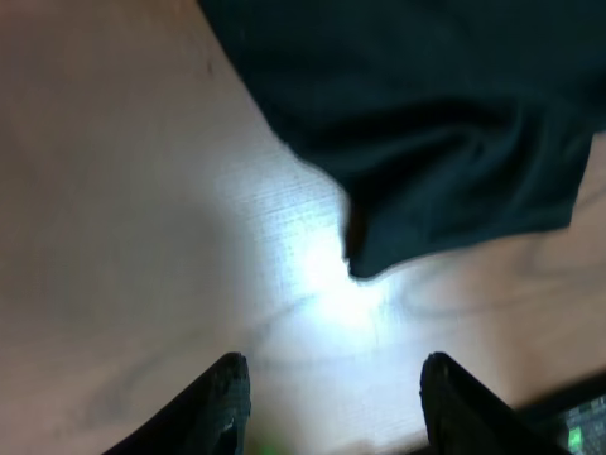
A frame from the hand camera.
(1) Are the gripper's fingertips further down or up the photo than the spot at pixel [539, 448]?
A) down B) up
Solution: B) up
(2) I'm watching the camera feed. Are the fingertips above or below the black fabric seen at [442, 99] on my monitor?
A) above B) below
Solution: B) below
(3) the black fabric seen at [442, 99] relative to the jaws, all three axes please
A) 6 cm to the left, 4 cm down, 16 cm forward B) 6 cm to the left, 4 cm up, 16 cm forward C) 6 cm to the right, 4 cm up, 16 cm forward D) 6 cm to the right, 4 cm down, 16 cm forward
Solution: C) 6 cm to the right, 4 cm up, 16 cm forward
